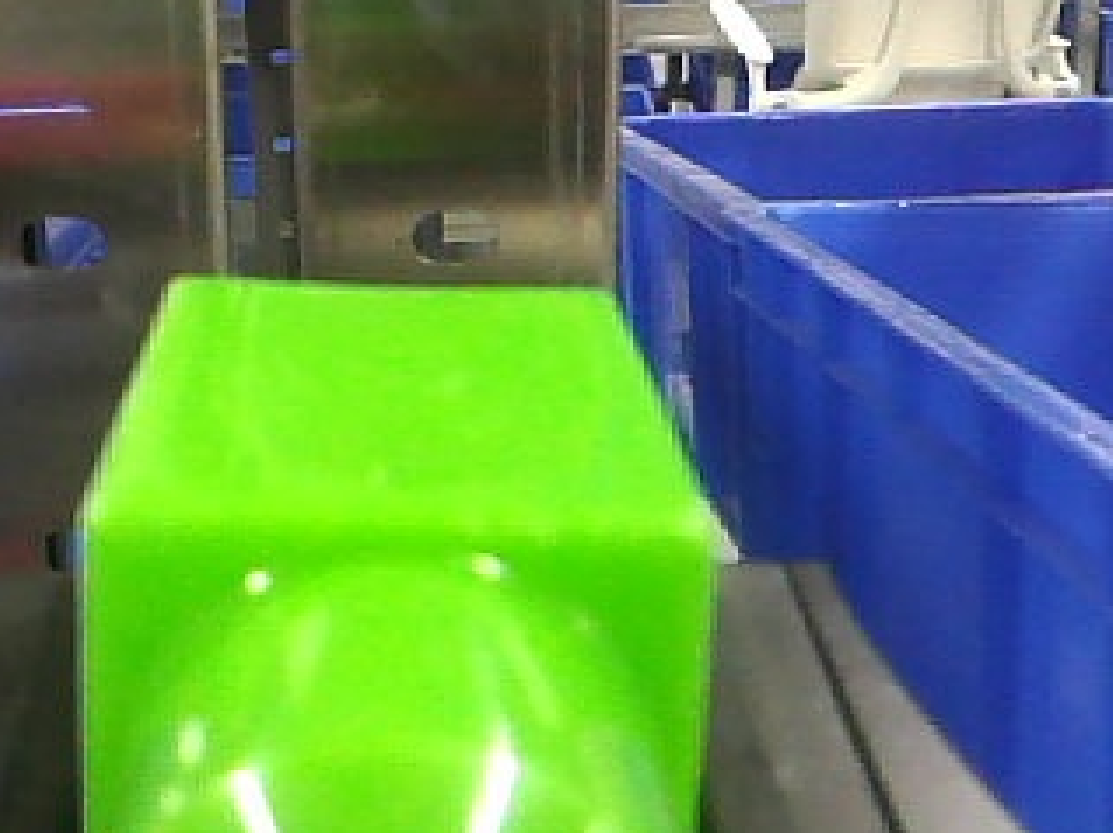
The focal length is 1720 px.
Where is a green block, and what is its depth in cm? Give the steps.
Position in the image: (390, 481)
Edges: (82, 691), (708, 691)
Size in pixels = 708 - 82 = 626 px
True size ~ 3.2 cm
Distance = focal length * true size / size in pixels = 1720 * 3.2 / 626 = 8.8 cm
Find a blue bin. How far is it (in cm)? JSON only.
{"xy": [1090, 481], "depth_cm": 30.7}
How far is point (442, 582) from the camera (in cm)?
8.5
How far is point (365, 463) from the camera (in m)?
0.089
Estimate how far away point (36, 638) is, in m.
0.108
